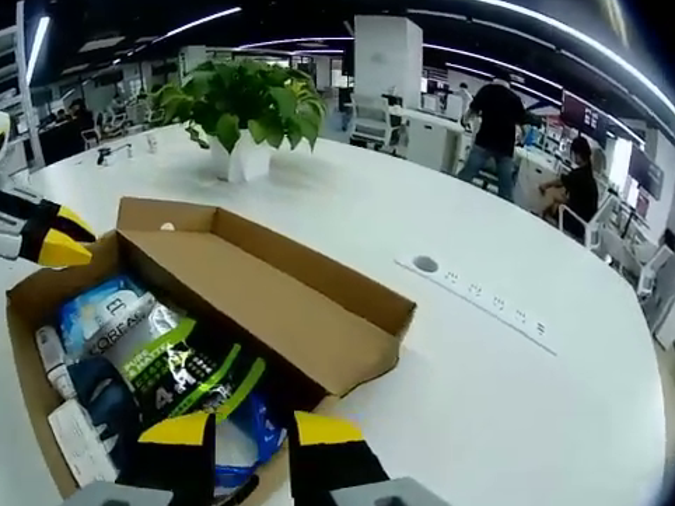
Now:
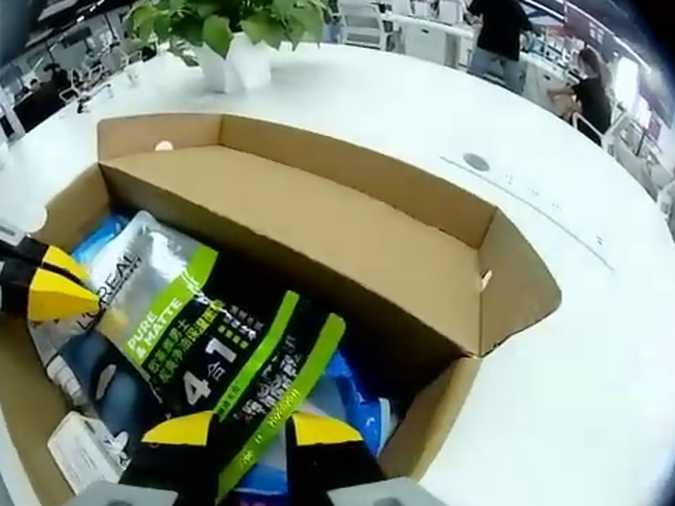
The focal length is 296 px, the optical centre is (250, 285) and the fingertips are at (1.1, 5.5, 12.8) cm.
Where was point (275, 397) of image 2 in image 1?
[215, 408]
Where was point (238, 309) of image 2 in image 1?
[203, 354]
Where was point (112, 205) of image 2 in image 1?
[121, 265]
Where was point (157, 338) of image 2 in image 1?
[145, 365]
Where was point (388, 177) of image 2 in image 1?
[335, 278]
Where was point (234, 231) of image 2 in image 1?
[204, 306]
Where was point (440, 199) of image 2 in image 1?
[370, 297]
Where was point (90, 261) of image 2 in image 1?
[98, 302]
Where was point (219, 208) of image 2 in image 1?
[197, 289]
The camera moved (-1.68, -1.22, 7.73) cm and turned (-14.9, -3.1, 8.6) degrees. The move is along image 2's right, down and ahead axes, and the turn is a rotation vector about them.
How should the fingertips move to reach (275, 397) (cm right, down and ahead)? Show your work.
Match in image 1: (215, 408)
Lens distortion: too large to triangulate
Depth ≈ 11.9 cm
Right of the camera ≈ 1.1 cm
Down from the camera ≈ 4.8 cm
From the fingertips = (right, down, depth) - fingertips = (1.1, 4.8, 11.9) - (1.1, 5.5, 12.8) = (0.0, -0.7, -0.9) cm
Between the fingers? yes
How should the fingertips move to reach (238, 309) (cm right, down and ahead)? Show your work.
Match in image 1: (203, 354)
Lens distortion: too large to triangulate
Depth ≈ 14.0 cm
Right of the camera = (x - centre x) * depth / focal length = (238 - 250) * 14.0 / 296 = -0.6 cm
Down from the camera = (y - centre y) * depth / focal length = (309 - 285) * 14.0 / 296 = 1.1 cm
From the fingertips = (right, down, depth) - fingertips = (-0.6, 1.1, 14.0) - (1.1, 5.5, 12.8) = (-1.7, -4.4, 1.2) cm
Between the fingers? no
